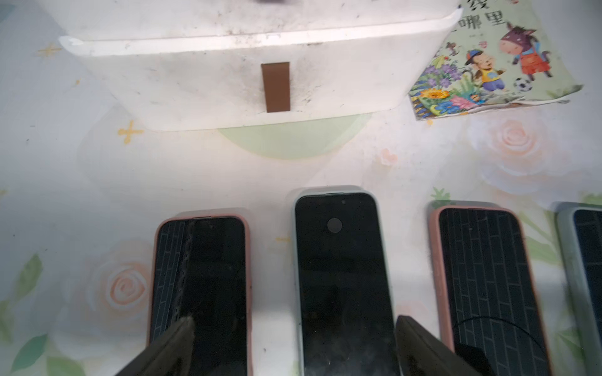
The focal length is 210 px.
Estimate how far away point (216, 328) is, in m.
0.15
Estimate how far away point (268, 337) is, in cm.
16.0
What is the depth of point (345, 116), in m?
0.21
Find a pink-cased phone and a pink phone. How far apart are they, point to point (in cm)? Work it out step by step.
Pink-cased phone: pixel (222, 214), depth ≈ 17.5 cm
Pink phone: pixel (490, 323), depth ≈ 16.2 cm
Difference across the image ≈ 22.4 cm
Depth difference = 17.5 − 16.2 = 1.3 cm
Straight-line distance = √(difference across the image² + depth difference²) = √(22.4² + 1.3²) = 22.4 cm
